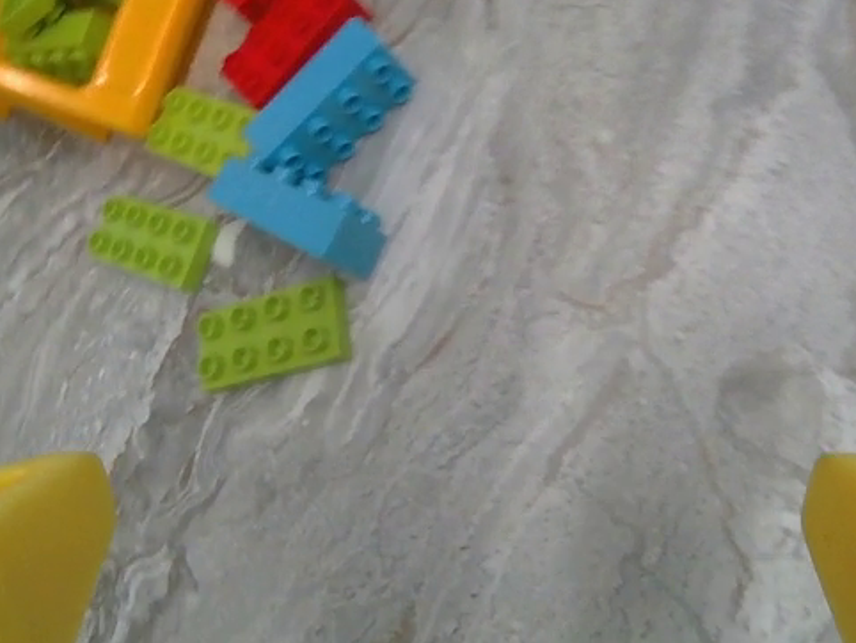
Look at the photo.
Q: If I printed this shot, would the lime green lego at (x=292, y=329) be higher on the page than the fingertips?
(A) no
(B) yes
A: (B) yes
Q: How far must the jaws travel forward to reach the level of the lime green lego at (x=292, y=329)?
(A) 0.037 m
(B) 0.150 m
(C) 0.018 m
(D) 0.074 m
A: (B) 0.150 m
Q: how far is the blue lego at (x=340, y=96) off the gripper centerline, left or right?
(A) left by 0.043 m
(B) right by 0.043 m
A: (A) left by 0.043 m
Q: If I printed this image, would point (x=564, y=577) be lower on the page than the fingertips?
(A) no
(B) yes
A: (B) yes
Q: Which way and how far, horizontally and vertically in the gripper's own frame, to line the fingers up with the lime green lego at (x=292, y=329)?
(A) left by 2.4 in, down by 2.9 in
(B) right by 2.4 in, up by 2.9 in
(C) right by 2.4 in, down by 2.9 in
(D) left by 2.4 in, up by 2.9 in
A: (A) left by 2.4 in, down by 2.9 in
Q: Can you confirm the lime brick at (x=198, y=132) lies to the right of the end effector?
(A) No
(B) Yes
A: (A) No
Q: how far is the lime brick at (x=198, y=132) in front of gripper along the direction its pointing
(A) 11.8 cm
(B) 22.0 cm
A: (B) 22.0 cm
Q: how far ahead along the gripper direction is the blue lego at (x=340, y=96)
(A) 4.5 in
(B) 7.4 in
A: (B) 7.4 in
